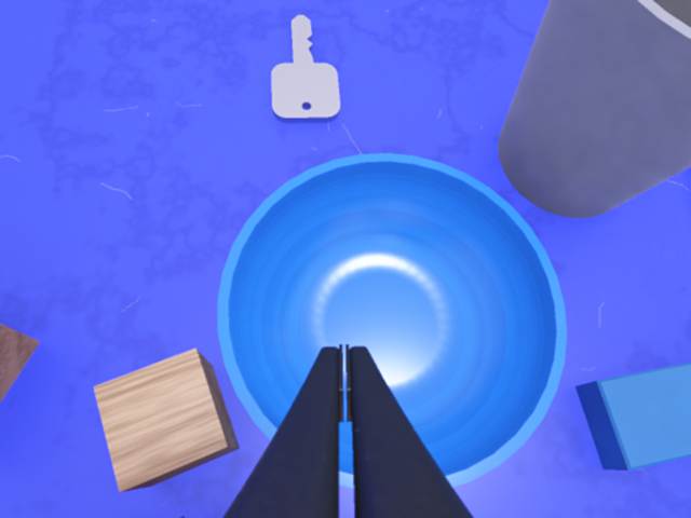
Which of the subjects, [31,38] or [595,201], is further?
[31,38]

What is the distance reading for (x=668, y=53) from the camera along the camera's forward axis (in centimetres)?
11.4

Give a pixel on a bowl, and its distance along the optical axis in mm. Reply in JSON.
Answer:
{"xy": [402, 298], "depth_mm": 177}

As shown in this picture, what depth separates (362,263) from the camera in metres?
0.181

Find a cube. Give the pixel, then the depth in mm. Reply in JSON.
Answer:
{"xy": [164, 420], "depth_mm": 134}

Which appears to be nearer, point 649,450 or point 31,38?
point 649,450

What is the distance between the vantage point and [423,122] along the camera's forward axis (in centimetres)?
21.0

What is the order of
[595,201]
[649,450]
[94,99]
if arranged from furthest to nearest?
1. [94,99]
2. [595,201]
3. [649,450]

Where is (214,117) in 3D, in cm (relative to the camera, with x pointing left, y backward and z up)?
(5.2, -20.3, 5.7)

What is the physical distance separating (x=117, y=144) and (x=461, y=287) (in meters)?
0.140

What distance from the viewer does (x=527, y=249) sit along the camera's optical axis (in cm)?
15.9

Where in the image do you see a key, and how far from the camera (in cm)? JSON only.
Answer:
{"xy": [305, 83], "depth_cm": 20.8}

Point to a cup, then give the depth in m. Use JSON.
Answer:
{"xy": [600, 105], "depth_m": 0.139}

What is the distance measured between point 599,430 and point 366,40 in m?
0.178

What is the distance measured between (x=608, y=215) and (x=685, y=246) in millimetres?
31

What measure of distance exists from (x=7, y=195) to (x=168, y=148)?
59 mm

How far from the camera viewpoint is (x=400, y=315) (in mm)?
175

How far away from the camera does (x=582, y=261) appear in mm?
192

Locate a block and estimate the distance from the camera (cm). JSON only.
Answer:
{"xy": [639, 417], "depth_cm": 15.7}

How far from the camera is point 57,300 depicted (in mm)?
172

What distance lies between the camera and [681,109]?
4.94 inches

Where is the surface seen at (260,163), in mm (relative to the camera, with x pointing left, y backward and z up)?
(33, -197, 37)
